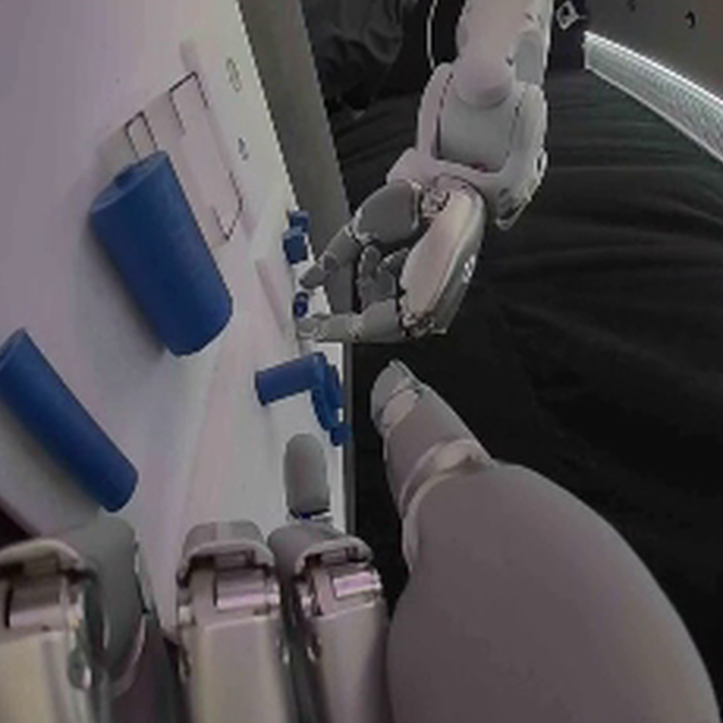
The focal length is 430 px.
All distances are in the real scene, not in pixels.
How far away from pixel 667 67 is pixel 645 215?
1269mm

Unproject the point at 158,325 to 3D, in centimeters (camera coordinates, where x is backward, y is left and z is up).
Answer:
(-15.7, 7.9, 1.4)

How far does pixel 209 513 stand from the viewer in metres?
0.164

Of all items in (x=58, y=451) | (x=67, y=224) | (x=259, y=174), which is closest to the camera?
(x=58, y=451)

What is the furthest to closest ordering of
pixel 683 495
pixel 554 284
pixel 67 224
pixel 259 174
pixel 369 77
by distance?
pixel 369 77 > pixel 554 284 > pixel 683 495 > pixel 259 174 > pixel 67 224

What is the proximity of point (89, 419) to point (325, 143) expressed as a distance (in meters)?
0.666

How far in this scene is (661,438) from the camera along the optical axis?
0.673 metres

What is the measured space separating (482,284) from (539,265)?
169 mm

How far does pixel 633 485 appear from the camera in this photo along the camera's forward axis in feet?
2.085

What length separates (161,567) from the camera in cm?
13.5

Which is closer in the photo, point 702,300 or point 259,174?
point 259,174

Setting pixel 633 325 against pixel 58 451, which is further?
pixel 633 325

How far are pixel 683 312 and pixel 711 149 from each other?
1.139 meters

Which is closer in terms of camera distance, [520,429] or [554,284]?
[520,429]

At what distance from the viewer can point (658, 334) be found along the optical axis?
82.9 cm

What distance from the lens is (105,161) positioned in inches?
5.86

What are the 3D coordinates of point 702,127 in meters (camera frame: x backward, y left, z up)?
(-1.451, -1.490, 0.963)

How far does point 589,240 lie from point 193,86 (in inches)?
45.51

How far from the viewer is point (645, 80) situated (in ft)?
5.822

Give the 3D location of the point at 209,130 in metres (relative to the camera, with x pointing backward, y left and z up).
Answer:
(-0.207, 0.080, 0.098)

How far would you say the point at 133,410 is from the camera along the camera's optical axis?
144 mm

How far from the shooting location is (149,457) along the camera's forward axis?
14.7cm

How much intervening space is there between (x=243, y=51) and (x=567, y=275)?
92.4 centimetres
